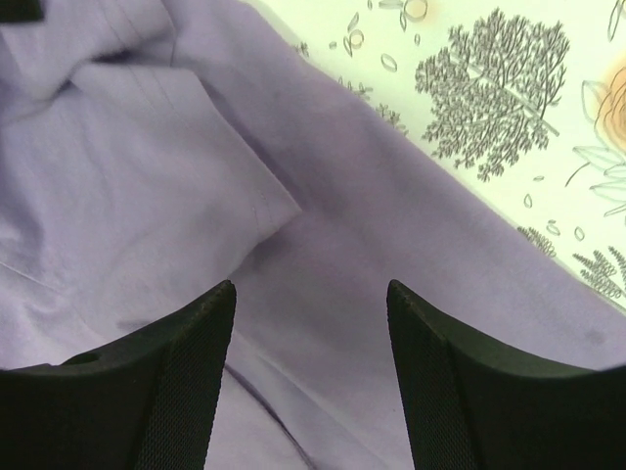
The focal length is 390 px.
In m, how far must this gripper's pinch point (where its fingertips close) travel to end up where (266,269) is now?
0.036

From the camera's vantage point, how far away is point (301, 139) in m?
0.161

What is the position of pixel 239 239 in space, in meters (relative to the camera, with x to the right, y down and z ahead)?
(-0.030, 0.000, 0.158)

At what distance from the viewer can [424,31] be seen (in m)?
0.152

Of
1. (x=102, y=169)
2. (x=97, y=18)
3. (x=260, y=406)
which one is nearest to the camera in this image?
(x=97, y=18)

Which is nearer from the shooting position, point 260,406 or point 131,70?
point 131,70

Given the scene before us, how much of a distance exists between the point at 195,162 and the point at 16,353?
0.433 ft

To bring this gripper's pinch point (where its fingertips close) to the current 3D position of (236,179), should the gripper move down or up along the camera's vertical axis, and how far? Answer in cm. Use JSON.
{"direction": "up", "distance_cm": 4.3}

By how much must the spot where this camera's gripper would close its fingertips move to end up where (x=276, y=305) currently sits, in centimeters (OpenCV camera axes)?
(-1.6, 1.2, 3.1)

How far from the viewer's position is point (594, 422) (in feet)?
0.145

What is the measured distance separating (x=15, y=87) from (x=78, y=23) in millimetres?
50

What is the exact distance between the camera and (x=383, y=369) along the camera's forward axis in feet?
0.586

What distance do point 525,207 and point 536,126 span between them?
0.032 metres

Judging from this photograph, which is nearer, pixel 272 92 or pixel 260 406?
pixel 272 92

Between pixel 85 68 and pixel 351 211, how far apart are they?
0.404ft

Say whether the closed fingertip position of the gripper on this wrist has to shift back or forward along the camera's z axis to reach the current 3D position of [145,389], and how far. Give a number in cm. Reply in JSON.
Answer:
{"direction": "back", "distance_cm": 7.6}

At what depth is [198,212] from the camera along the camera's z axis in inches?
6.22

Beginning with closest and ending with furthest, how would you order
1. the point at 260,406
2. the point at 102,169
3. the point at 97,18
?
the point at 97,18 → the point at 102,169 → the point at 260,406

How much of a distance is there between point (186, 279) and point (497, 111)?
14.7cm

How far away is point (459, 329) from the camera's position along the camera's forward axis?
96mm

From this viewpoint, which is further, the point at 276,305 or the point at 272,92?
the point at 276,305

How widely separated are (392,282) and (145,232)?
10.8cm

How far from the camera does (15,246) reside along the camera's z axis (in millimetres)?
168

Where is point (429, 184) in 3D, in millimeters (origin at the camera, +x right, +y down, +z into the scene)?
(49, -23, 161)

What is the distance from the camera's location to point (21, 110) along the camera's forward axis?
6.65 inches

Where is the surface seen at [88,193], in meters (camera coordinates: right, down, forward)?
(-0.101, -0.021, 0.170)

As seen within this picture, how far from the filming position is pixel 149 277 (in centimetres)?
16.8
